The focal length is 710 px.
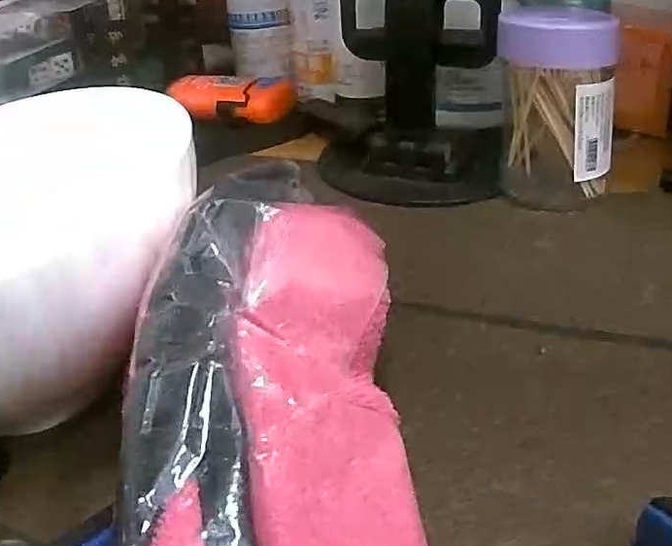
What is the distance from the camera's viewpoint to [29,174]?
203 mm

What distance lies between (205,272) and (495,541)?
0.281 ft

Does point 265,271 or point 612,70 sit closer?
point 265,271

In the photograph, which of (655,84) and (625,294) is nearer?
(625,294)

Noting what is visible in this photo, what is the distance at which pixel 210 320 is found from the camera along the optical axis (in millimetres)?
119

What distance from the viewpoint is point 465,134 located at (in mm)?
305

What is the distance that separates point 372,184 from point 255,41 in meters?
0.149

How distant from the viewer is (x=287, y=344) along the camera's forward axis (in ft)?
0.384

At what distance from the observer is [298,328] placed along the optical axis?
120 mm

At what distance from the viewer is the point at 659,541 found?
11.1 cm

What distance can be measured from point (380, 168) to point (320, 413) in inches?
8.06

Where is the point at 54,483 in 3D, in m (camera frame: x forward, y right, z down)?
(0.176, -0.075, 0.053)

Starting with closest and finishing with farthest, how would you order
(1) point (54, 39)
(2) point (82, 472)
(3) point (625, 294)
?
1. (2) point (82, 472)
2. (3) point (625, 294)
3. (1) point (54, 39)

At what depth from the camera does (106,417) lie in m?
0.193

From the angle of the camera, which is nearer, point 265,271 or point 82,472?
point 265,271

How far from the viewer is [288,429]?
10.4 cm

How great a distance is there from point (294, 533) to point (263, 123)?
275 millimetres

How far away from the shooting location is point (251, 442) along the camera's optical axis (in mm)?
101

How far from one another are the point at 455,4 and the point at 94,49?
0.208 m

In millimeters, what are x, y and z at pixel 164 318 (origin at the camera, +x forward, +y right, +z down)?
(121, -29, 7)

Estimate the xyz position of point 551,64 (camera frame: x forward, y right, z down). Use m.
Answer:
(0.243, 0.075, -0.075)

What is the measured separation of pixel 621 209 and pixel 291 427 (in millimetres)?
204

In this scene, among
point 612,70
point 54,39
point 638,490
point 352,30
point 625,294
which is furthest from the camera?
point 54,39
